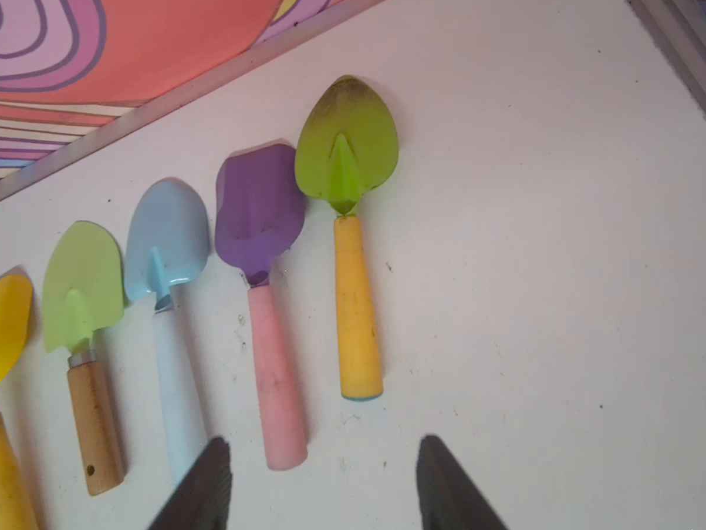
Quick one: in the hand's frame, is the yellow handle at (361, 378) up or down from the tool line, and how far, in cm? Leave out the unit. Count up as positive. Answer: -8.3
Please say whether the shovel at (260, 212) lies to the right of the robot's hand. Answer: No.
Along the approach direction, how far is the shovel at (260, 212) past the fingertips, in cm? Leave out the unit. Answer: 18.3
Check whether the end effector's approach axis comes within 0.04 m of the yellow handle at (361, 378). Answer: No.
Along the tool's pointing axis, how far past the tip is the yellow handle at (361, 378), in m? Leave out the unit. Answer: 0.107
